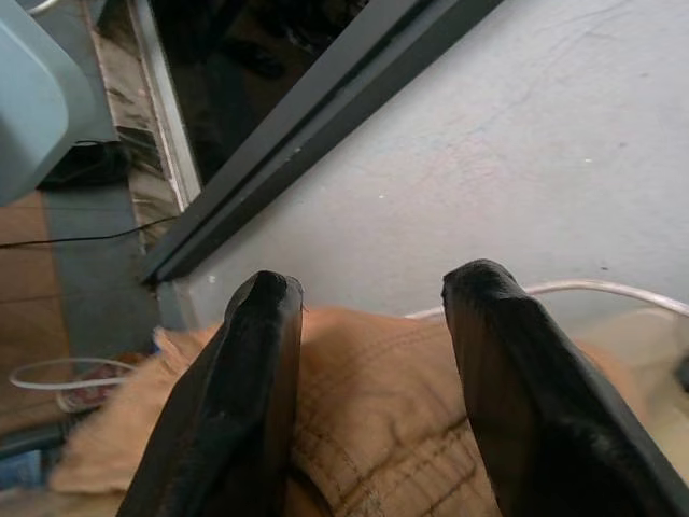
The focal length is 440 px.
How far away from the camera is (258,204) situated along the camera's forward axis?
731mm

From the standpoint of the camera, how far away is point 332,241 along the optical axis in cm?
63.1

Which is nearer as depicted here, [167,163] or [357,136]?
[357,136]

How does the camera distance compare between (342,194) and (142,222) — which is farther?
(142,222)

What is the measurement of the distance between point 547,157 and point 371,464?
0.424m

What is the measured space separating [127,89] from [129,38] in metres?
0.170

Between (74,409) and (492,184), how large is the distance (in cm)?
76.0

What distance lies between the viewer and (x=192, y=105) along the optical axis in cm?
112.1

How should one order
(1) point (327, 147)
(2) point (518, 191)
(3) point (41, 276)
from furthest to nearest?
1. (3) point (41, 276)
2. (1) point (327, 147)
3. (2) point (518, 191)

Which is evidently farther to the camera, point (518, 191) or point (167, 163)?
point (167, 163)

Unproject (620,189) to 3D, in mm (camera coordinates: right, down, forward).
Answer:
(247, -56, 390)

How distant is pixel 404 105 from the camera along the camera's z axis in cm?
54.3

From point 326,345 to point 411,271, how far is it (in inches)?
17.65

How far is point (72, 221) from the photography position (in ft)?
3.059

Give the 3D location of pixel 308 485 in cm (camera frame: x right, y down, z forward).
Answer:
(-0.6, 4.1, 7.6)

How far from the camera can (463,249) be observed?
19.52 inches

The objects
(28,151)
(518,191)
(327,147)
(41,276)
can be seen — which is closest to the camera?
(28,151)

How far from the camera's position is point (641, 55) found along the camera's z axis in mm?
372

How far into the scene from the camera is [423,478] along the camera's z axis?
81 mm

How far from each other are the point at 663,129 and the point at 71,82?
46.2 centimetres

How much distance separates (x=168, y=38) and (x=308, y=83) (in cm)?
83.1

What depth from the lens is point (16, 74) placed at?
0.299 m

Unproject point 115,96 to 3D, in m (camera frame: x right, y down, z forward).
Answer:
(-0.551, -0.375, 1.051)
